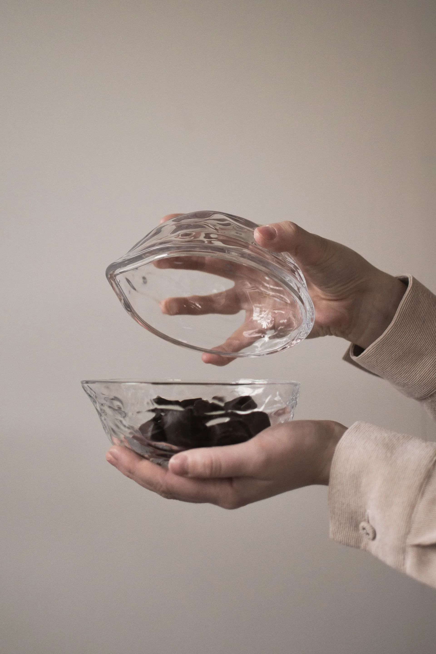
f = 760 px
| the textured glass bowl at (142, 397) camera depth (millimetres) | 559 |
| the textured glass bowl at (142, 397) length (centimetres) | 15 |
